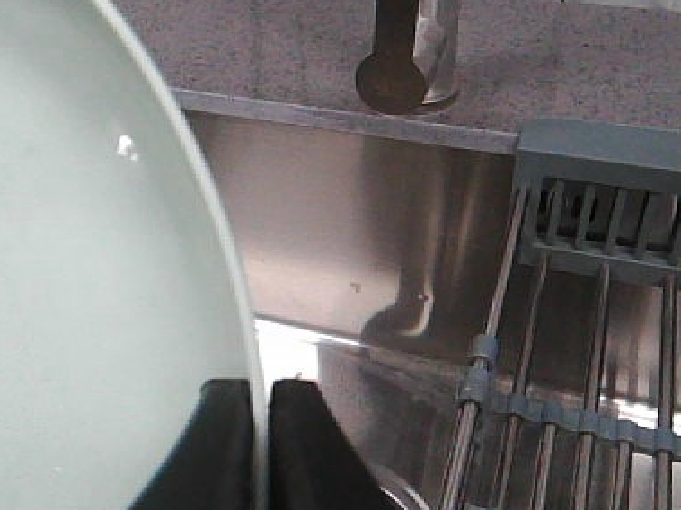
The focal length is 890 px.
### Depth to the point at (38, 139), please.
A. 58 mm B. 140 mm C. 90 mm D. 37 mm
B. 140 mm

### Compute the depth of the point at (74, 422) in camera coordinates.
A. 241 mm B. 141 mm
B. 141 mm

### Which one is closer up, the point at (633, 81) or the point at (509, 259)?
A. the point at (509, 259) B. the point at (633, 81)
A. the point at (509, 259)

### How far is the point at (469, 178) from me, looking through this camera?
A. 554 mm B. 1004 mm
A. 554 mm

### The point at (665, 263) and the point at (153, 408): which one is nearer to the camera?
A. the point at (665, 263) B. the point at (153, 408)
B. the point at (153, 408)

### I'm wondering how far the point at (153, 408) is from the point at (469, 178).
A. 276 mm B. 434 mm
B. 434 mm

